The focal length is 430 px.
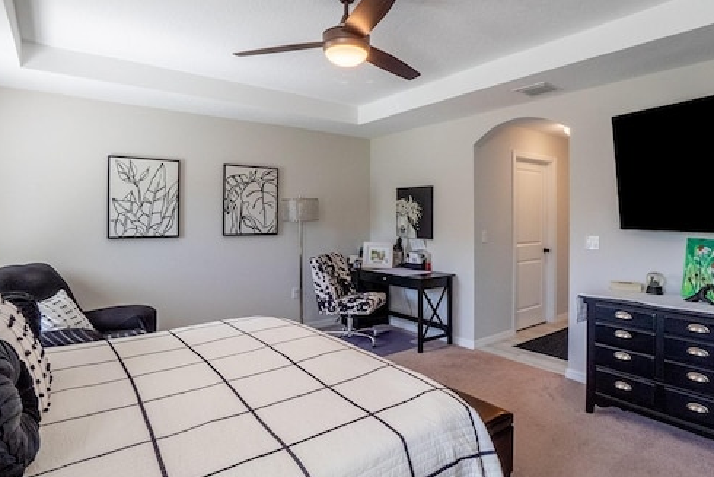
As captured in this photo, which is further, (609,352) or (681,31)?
(609,352)

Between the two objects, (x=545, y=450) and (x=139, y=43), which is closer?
(x=545, y=450)

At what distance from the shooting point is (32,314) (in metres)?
2.21

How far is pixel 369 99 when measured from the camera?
4440 millimetres

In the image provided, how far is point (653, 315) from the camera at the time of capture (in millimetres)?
2526

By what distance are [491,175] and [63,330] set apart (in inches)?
150

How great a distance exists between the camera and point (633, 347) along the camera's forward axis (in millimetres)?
2638

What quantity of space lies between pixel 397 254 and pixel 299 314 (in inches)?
52.7

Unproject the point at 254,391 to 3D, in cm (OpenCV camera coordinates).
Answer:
(-37, 56, 163)

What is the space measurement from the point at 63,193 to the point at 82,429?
10.2 feet

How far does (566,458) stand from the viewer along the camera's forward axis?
7.62ft

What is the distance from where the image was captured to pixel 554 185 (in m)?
5.17

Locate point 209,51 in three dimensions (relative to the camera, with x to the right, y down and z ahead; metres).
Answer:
(-1.08, -1.39, 3.28)

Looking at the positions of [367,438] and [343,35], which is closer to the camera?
[367,438]

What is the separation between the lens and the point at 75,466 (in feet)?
3.94

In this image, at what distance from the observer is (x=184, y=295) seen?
444cm

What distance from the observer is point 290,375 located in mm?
1778

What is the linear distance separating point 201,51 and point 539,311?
4551 mm

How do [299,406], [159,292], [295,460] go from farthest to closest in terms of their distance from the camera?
[159,292] > [299,406] > [295,460]

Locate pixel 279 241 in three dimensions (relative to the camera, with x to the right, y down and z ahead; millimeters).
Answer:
(-857, 27, 4969)

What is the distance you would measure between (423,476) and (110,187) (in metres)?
3.82

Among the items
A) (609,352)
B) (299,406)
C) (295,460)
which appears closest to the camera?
(295,460)

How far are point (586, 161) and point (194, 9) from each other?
9.86 ft
